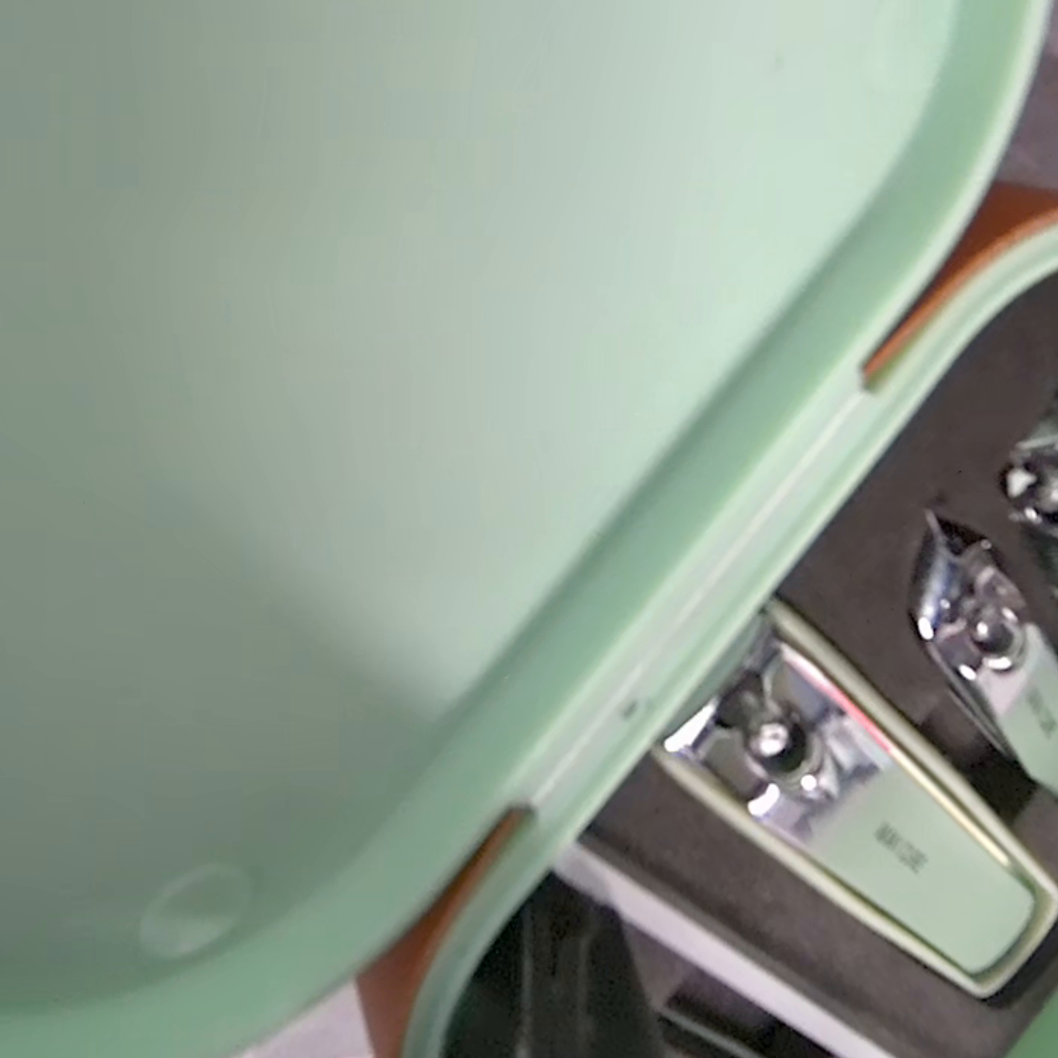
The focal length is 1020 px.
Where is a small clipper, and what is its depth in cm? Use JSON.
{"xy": [791, 750], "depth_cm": 10.1}
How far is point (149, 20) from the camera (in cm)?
6.2
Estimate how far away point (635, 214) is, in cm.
7.2
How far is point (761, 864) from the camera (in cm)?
10.5
